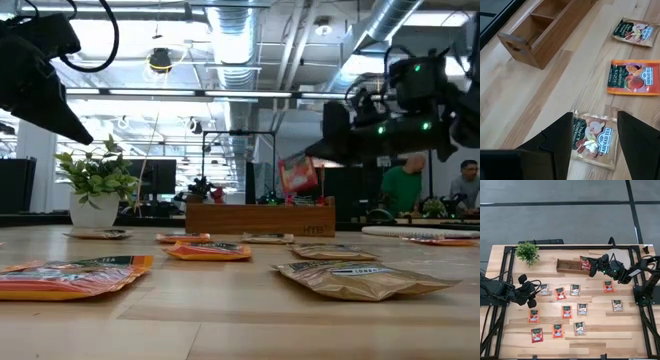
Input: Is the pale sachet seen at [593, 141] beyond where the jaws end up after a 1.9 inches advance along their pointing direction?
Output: Yes
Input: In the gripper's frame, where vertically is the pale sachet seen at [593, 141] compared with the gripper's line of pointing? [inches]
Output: Offset is 2.9 inches down.
